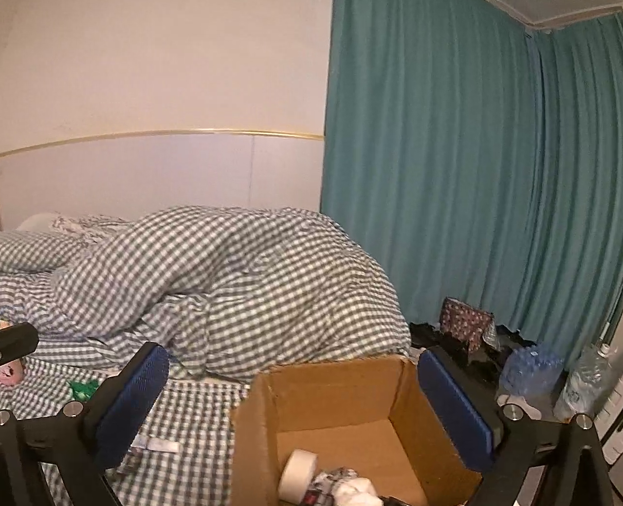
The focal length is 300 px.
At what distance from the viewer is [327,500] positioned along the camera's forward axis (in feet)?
0.944

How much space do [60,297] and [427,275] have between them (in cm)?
179.1

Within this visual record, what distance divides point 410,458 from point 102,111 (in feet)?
5.653

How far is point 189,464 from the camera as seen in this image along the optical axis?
0.357 meters

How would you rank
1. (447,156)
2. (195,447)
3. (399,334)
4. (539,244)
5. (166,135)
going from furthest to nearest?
(539,244)
(447,156)
(166,135)
(399,334)
(195,447)

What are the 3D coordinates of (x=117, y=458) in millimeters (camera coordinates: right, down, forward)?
(-58, 62, 60)

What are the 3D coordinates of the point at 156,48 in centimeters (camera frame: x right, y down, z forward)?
(-72.7, -99.7, 106.0)

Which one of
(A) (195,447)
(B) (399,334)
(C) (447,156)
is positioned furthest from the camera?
(C) (447,156)

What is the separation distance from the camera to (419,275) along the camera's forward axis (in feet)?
5.729

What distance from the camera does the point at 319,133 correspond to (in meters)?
1.339

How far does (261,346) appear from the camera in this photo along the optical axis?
0.543 metres

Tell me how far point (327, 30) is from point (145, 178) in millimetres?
1152

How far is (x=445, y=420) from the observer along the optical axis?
0.281 feet

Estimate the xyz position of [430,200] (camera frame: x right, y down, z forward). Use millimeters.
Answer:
(682, -302, 1610)

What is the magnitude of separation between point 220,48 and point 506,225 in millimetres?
1986

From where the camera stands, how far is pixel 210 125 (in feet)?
4.053

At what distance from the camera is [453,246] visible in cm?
173.2

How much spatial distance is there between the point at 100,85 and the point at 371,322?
1589 millimetres

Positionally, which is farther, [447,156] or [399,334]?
[447,156]

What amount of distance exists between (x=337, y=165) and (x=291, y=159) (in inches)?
9.30

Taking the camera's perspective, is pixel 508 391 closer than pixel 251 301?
No

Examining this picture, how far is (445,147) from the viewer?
1520 millimetres
